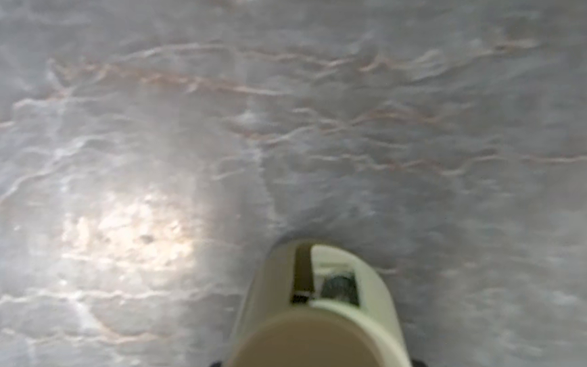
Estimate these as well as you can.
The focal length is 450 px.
the depth at the point at <501, 37>? Tell me briefly.
Answer: Roughly 3.4 inches.
If I drew a straight line from the point at <567, 330> to the point at <127, 100>, how long would it be? Tell me briefly.
Answer: roughly 4.2 inches
How much distance separates the camera from the point at <567, 330>? Tell me briefly.
Answer: Maybe 4.1 inches.
